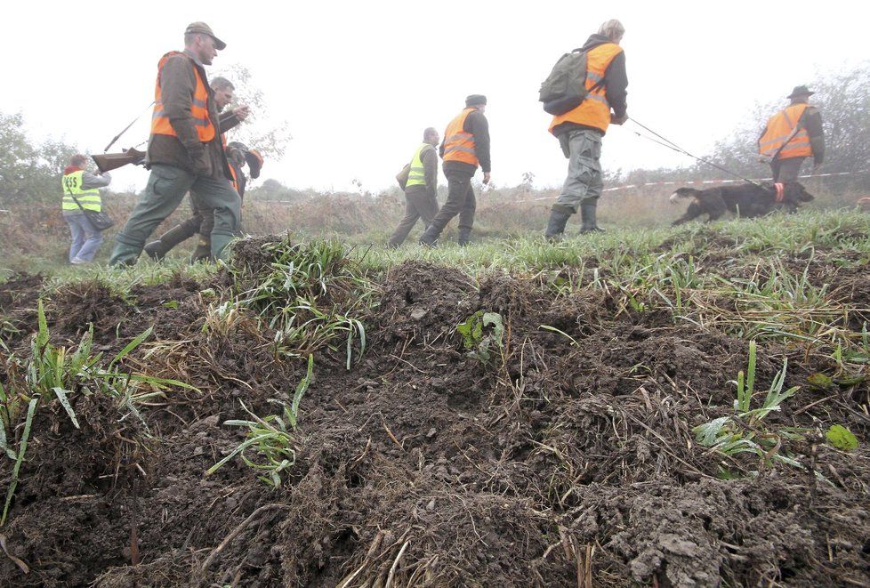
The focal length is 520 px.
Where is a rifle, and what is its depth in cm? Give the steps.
Location: (118, 159)
Opposite edges: (93, 162), (144, 155)
Size in pixels = sqrt((144 - 93)^2 + (162 - 155)^2) = 51 px
True size ≈ 37.3 cm
Depth = focal length * true size / size in pixels = 520 * 37.3 / 51 = 380.3 cm
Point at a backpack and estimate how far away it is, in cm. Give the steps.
Location: (566, 84)
Opposite edges: (551, 113), (583, 51)
Size in pixels = sqrt((583 - 551)^2 + (113 - 51)^2) = 70 px
True size ≈ 47.2 cm
Depth = focal length * true size / size in pixels = 520 * 47.2 / 70 = 350.6 cm
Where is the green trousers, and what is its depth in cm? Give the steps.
Location: (167, 201)
Opposite edges: (116, 237), (237, 194)
Size in pixels = sqrt((237 - 116)^2 + (237 - 194)^2) = 128 px
True size ≈ 81.5 cm
Depth = focal length * true size / size in pixels = 520 * 81.5 / 128 = 331.1 cm
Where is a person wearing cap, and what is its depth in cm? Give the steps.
Location: (184, 150)
Opposite edges: (134, 262), (200, 22)
Size in pixels = sqrt((200 - 134)^2 + (262 - 22)^2) = 249 px
True size ≈ 156.3 cm
Depth = focal length * true size / size in pixels = 520 * 156.3 / 249 = 326.4 cm
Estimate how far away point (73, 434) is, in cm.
132.1
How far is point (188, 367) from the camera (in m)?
1.69
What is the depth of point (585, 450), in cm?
138.4
